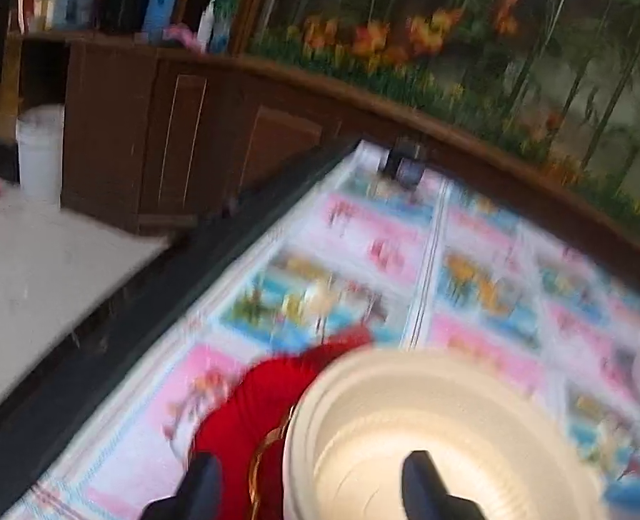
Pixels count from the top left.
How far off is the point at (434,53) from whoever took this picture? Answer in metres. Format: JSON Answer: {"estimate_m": 1.258}
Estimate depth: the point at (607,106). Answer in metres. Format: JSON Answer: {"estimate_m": 1.180}
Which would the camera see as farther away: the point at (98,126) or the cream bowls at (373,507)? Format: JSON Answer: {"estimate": "point at (98,126)"}
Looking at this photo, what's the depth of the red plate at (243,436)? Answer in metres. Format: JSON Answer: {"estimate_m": 0.174}
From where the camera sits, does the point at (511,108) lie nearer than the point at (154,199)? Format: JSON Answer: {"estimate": true}
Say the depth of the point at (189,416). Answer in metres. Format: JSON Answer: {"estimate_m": 0.219}
